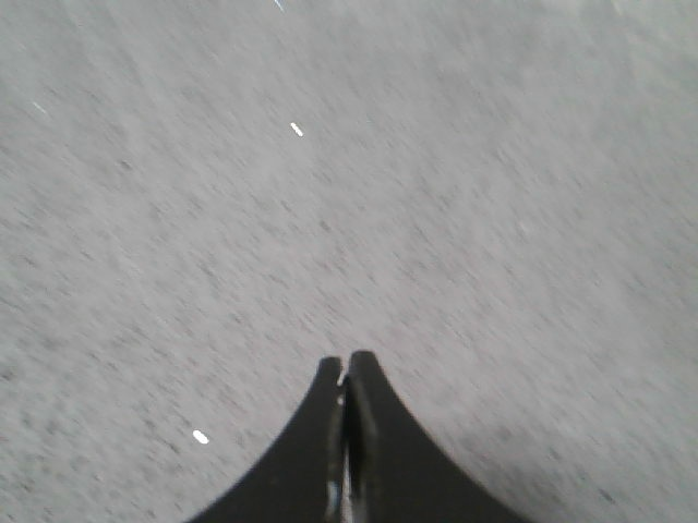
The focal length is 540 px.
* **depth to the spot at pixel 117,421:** 9.2 in
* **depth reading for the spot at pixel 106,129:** 13.6 in
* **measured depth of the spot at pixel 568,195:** 12.8 in
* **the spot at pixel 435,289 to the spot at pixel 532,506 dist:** 4.2 in
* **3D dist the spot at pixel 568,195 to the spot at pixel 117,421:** 10.7 in
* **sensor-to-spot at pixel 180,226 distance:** 11.8 in
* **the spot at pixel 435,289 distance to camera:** 11.0 in
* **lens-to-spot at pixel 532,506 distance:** 8.7 in
